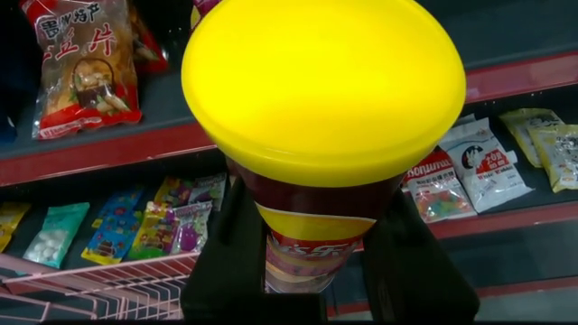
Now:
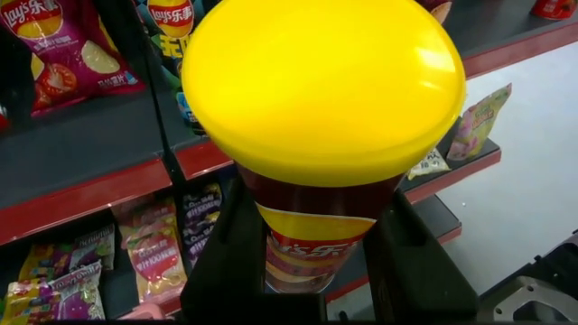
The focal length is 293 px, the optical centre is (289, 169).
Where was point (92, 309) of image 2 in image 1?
[200, 238]
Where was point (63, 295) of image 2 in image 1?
[181, 221]
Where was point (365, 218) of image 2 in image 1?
on the gripper
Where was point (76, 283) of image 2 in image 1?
[191, 214]
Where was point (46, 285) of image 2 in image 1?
[171, 210]
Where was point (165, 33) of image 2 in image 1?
out of view
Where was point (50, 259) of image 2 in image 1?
[176, 190]
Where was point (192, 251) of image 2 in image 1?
hidden
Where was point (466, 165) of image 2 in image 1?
out of view
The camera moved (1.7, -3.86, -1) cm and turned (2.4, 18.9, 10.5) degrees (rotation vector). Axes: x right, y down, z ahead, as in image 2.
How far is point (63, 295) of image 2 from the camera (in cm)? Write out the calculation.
Match in image 1: (181, 221)
Lens distortion: small
Without the rotation = (181, 221) rotated by (-2.4, -18.9, -10.5) degrees = (66, 279)
Shift in y = 279 − 295 = -16 px
Pixels from centre = 279 − 169 = 110 px
Depth = (focal length × move down − pixels from centre × move ahead) ÷ shift = (293 × (-3.86) − 110 × (-1)) ÷ (-16) = (-1130.98 − (-110)) ÷ (-16) = -1020.98 ÷ (-16) = 63.8 cm
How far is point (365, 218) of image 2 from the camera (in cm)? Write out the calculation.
Match in image 1: it moves with the camera, so can't triangulate
Estimated depth ≈ 7.1 cm
